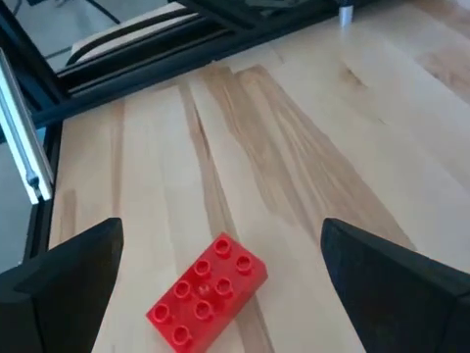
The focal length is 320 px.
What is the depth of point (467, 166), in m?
0.179
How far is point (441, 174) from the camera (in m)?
0.181
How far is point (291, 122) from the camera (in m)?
0.235
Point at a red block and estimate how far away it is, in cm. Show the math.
Position in the image: (193, 312)
Endpoints: (184, 274), (232, 318)
Size in the image = sqrt((232 - 184)^2 + (318 - 274)^2) = 65 px
True size ≈ 3.3 cm
Depth = focal length * true size / size in the image = 320 * 3.3 / 65 = 16.2 cm
